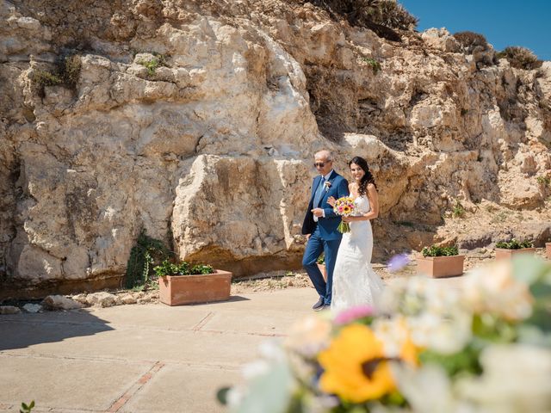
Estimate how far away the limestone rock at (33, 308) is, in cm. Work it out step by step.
Edges: (22, 307), (41, 308)
Actual size ≈ 26.9 cm
Size in the image = √((41 − 22)² + (308 − 307)²) = 19 px
Focal length ≈ 450 px
Distance = focal length × actual size ÷ size in the image = 450 × 26.9 ÷ 19 = 637.1 cm
